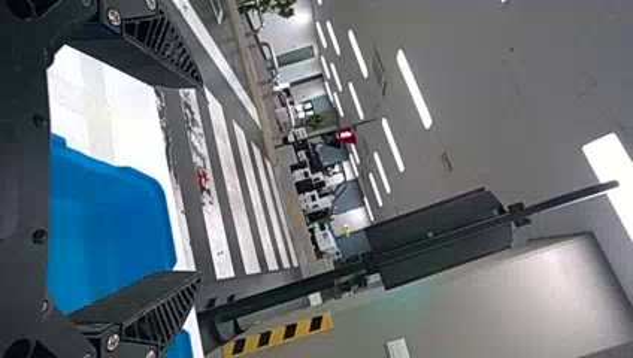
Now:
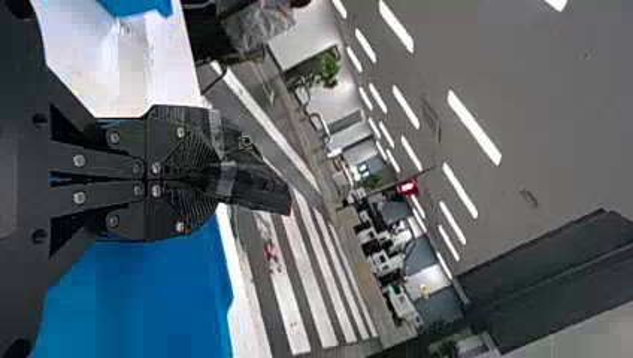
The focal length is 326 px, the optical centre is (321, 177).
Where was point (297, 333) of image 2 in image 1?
[223, 261]
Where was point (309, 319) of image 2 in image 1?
[236, 247]
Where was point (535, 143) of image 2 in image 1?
[460, 116]
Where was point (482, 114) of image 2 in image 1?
[424, 79]
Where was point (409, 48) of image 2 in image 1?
out of view
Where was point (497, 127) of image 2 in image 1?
[434, 94]
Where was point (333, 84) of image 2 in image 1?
[289, 13]
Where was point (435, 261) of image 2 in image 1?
[361, 204]
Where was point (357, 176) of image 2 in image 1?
[301, 114]
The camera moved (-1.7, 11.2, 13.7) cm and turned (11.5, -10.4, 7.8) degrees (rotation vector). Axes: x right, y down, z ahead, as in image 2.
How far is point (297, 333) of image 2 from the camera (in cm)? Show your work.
Same point in image 1: (223, 261)
Lens distortion: small
Without the rotation = (223, 261) rotated by (-11.5, 10.4, -7.8) degrees = (297, 341)
Disparity in y = 341 - 333 = 8 px, too small to triangulate
Depth ≈ 251.0 cm
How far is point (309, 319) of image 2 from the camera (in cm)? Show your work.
Same point in image 1: (236, 247)
Lens distortion: small
Without the rotation = (236, 247) rotated by (-11.5, 10.4, -7.8) degrees = (309, 324)
Disparity in y = 324 - 319 = 5 px, too small to triangulate
Depth ≈ 289.2 cm
